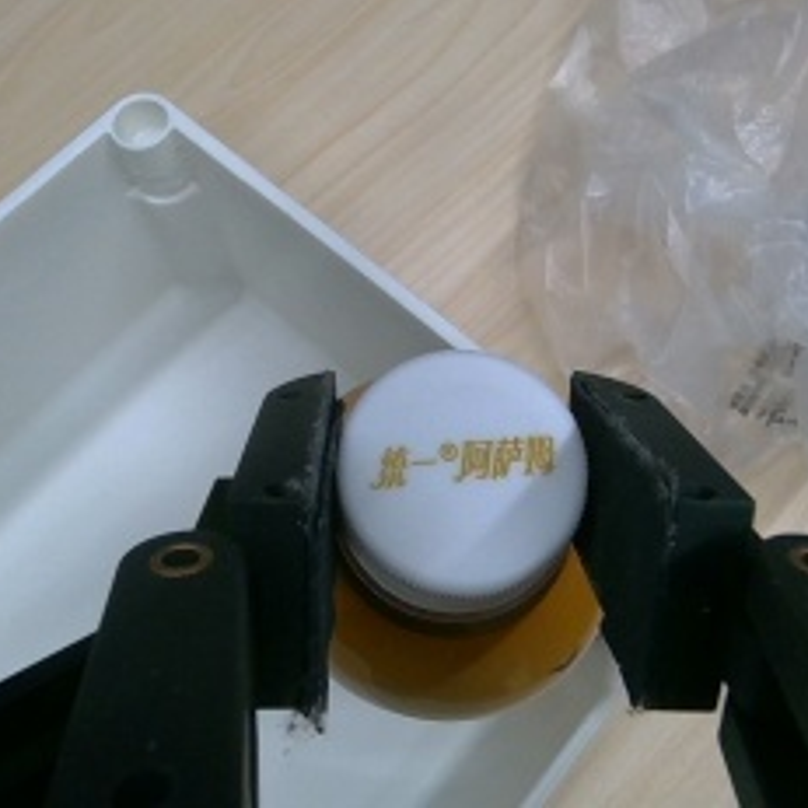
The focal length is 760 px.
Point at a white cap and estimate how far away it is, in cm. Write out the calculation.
Location: (463, 466)
Edges: (463, 351), (463, 617)
Size in the image = 617 − 351 = 266 px
Actual size ≈ 3.1 cm
Depth = focal length × actual size ÷ size in the image = 760 × 3.1 ÷ 266 = 8.9 cm
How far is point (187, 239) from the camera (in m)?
0.25
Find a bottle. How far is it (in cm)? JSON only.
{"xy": [466, 606], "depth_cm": 8.4}
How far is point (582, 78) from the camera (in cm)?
30.1
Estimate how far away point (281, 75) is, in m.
0.31
